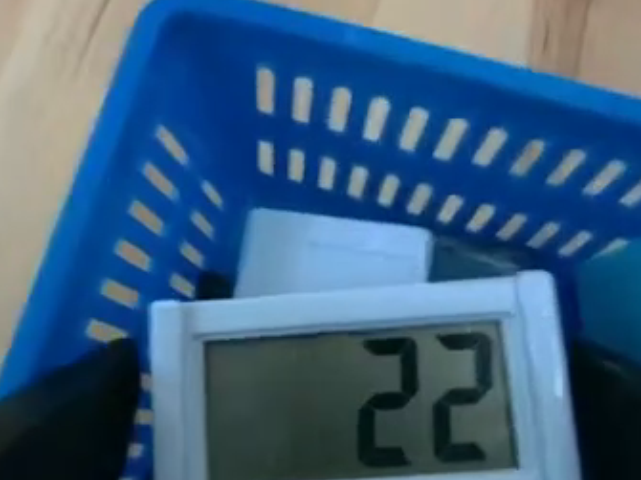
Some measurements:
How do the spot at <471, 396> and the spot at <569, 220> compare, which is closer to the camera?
The spot at <471, 396>.
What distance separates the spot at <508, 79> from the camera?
~0.100 meters.
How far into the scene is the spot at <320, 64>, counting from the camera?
~0.106 meters.
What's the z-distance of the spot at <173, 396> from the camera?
~0.093 meters.
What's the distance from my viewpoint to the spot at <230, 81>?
~0.112 meters.
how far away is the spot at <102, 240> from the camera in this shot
~0.097 meters.
